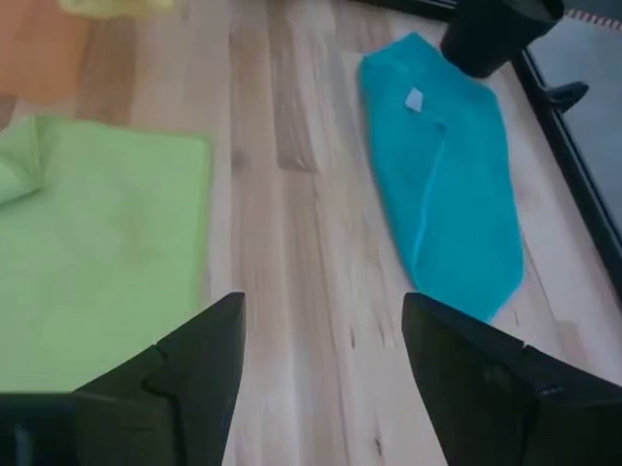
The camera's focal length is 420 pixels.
Q: Could you estimate how far point (398, 225) is from the camera? Answer in a sentence.
A: That's 39 centimeters.
Q: Depth-wise, which is further back, point (275, 203) or point (390, 35)? Answer in a sentence.
A: Point (390, 35) is farther.
Q: For this image, determine the depth of point (419, 26). Tell me briefly.
A: Maybe 58 centimeters.
Q: Say the depth of point (426, 316). Tell me briefly.
A: 9 centimeters, roughly.
Q: Depth to point (270, 211), please. Tell me briefly.
A: 36 centimeters.
Q: Tell me the distance from the camera to point (402, 277). Tell me briefly.
A: Depth: 37 centimeters.
Q: need distance point (402, 277) to point (419, 26)
Tell me briefly.
A: Close to 39 centimeters.
